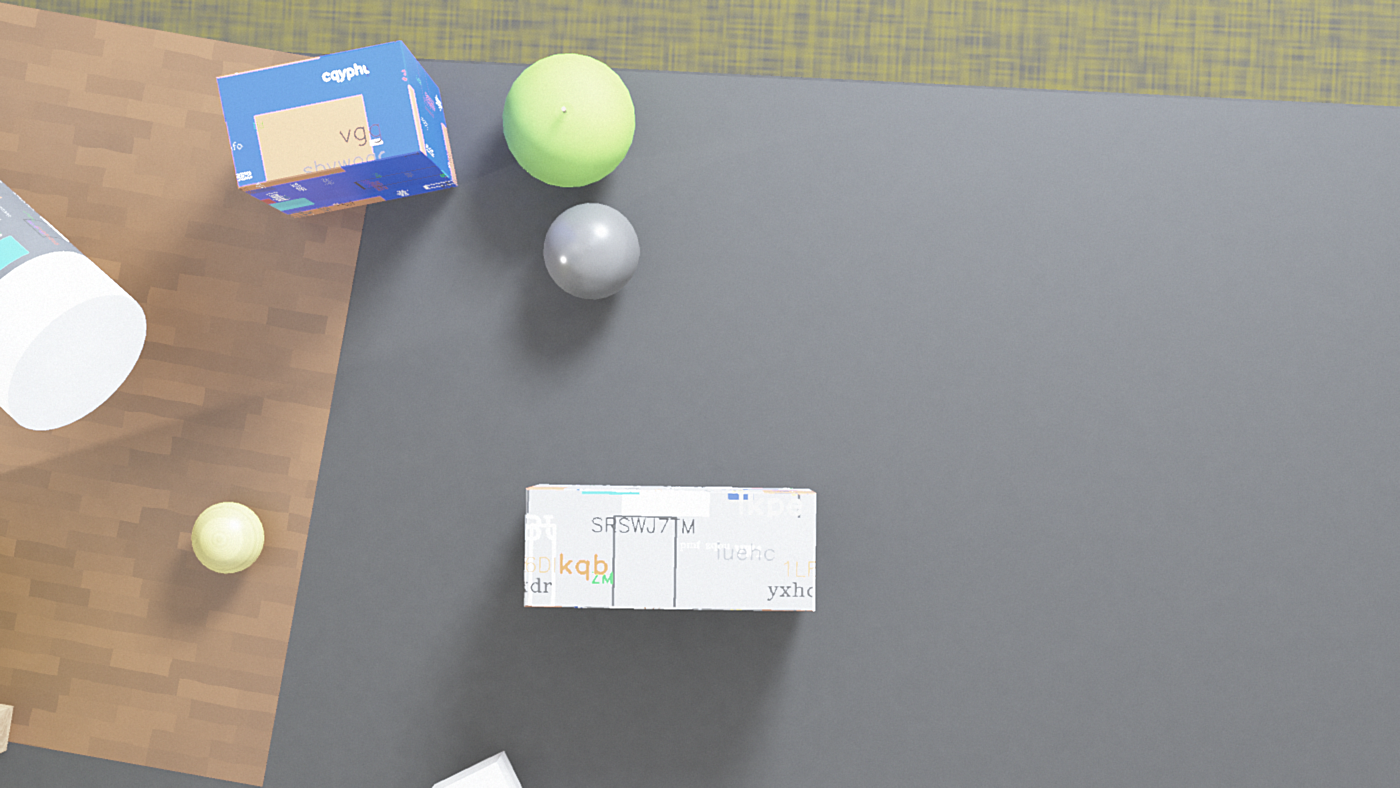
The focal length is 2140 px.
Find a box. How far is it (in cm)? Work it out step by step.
Position in the image: (670, 547)
Edges: (525, 545), (814, 550)
Apparent size = sqrt((814 - 525)^2 + (550 - 545)^2) = 289 px
True size: about 16.4 cm
Distance = focal length * true size / apparent size = 2140 * 16.4 / 289 = 121.4 cm
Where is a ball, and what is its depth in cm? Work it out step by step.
Position in the image: (591, 251)
Edges: (591, 203), (591, 298)
Apparent size = 298 - 203 = 95 px
True size: about 5.6 cm
Distance = focal length * true size / apparent size = 2140 * 5.6 / 95 = 126.1 cm
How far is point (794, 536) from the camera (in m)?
1.217
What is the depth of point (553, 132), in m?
1.249
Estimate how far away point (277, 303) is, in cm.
131.8
